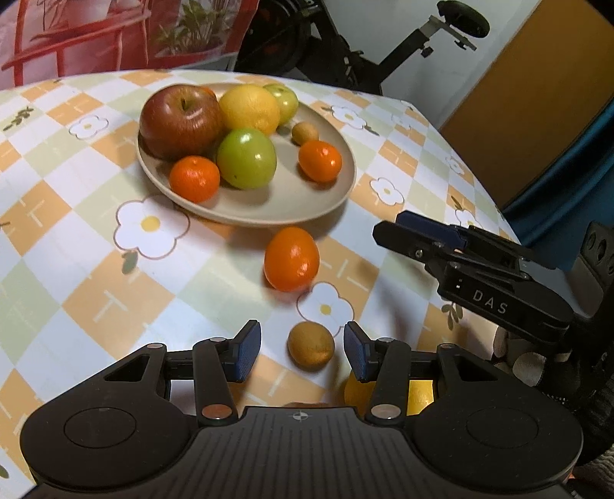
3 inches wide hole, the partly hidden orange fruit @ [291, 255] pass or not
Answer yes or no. yes
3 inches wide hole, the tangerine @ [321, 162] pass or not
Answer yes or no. yes
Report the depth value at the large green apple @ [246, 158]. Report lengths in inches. about 7.5 inches
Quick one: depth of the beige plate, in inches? about 9.2 inches
